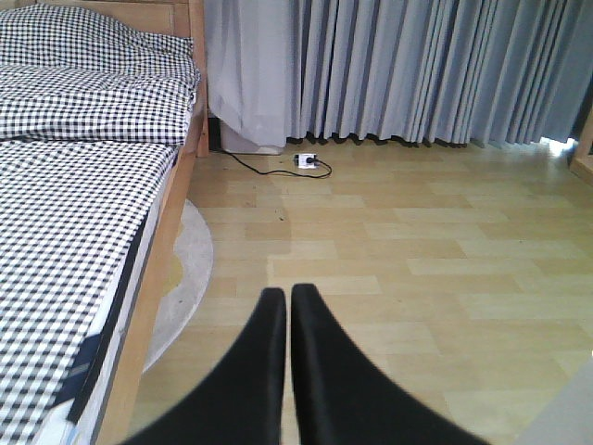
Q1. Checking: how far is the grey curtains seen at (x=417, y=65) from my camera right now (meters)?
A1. 2.50 m

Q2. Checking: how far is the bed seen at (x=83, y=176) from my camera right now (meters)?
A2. 1.12 m

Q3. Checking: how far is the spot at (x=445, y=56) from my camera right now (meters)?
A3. 2.48 m

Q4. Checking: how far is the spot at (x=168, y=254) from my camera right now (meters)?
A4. 1.23 m

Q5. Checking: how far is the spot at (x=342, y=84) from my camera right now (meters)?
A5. 2.53 m

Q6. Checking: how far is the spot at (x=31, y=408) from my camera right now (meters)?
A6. 0.58 m

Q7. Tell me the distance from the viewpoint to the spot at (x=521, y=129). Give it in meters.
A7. 2.72 m

